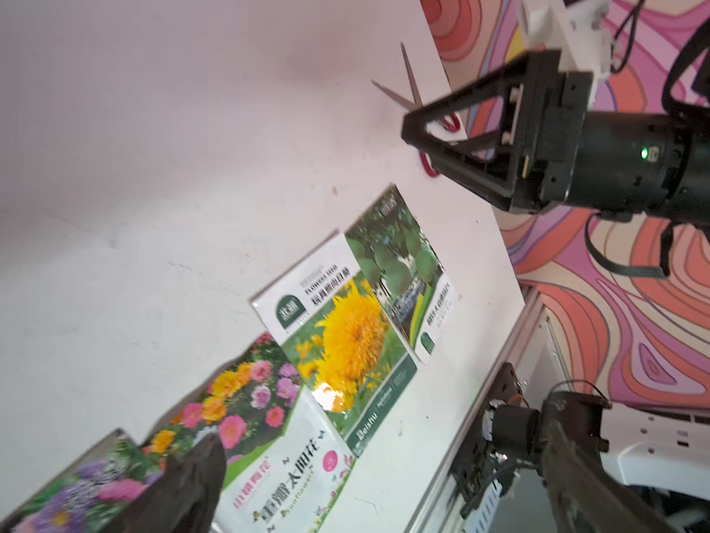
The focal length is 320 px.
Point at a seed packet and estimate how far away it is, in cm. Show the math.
Location: (392, 249)
Edge pixels: (368, 209), (440, 334)
Size in pixels = √((440 - 368)² + (334 - 209)²) = 144 px
Actual size ≈ 17.7 cm
Depth = focal length · actual size / size in pixels = 320 · 17.7 / 144 = 39.3 cm
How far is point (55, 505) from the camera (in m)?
0.172
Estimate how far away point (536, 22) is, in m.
0.209
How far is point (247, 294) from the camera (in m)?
0.258
